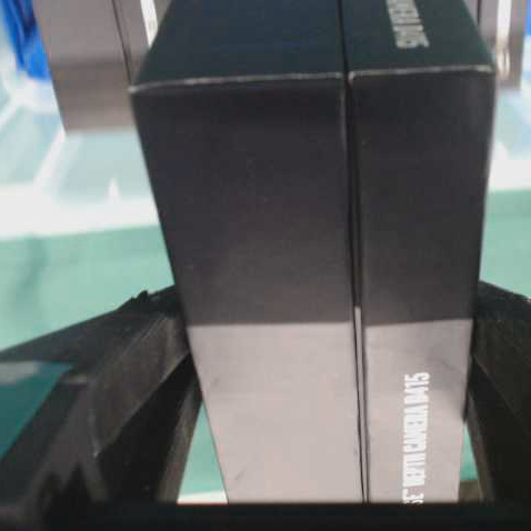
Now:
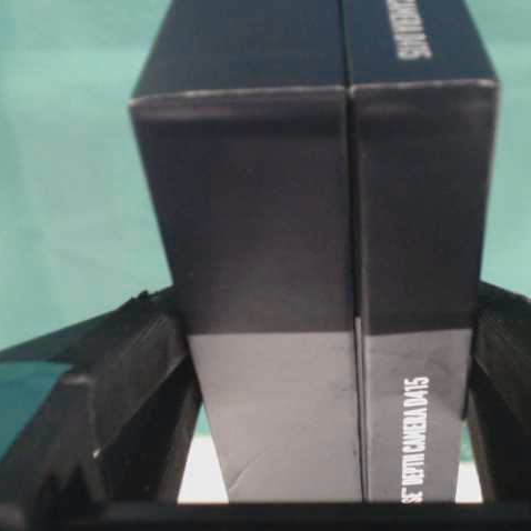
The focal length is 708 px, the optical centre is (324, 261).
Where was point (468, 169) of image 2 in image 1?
moved
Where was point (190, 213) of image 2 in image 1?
moved
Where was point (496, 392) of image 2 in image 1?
on the gripper
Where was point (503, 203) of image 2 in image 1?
hidden
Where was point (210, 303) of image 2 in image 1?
moved
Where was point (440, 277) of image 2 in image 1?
moved
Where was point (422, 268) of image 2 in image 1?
moved
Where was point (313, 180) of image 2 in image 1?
moved
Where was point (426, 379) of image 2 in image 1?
moved
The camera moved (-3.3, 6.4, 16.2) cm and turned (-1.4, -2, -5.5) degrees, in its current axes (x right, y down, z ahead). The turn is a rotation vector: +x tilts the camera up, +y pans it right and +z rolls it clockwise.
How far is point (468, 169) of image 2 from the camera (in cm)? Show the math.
Same point in image 1: it moved, so can't triangulate
Depth ~ 10.7 cm
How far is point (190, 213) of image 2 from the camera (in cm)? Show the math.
Same point in image 1: it moved, so can't triangulate
Depth ~ 11.2 cm
